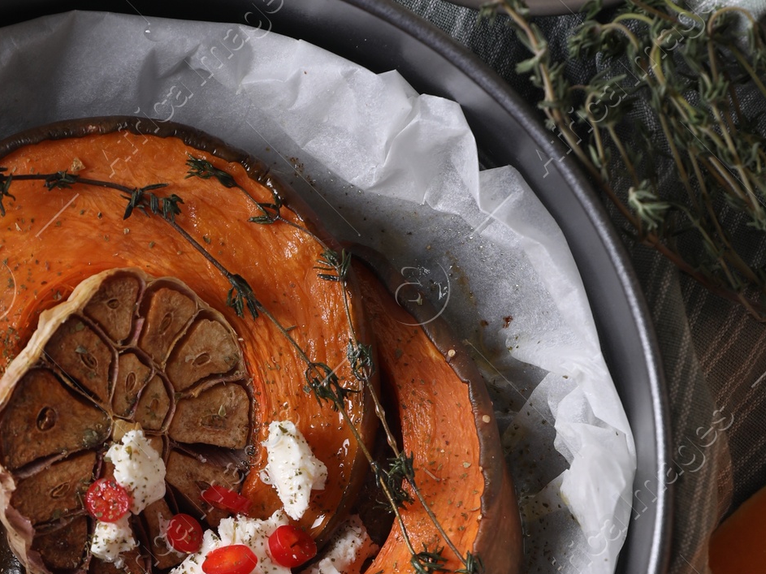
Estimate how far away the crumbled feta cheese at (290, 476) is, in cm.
73.1
